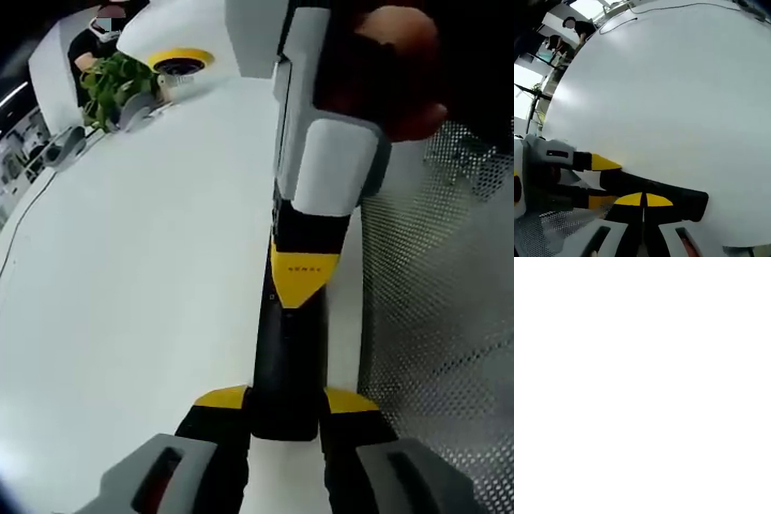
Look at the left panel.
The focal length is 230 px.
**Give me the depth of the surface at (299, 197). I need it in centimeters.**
6.1 cm from the camera.

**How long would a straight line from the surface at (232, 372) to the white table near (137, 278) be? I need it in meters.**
Close to 0.111 m.

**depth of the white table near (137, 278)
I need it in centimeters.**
17.2 cm from the camera.

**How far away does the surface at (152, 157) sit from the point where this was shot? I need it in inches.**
I'd say 11.5 in.

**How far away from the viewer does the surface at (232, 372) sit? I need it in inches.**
Somewhere near 4.9 in.

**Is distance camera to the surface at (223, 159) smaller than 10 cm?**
No.

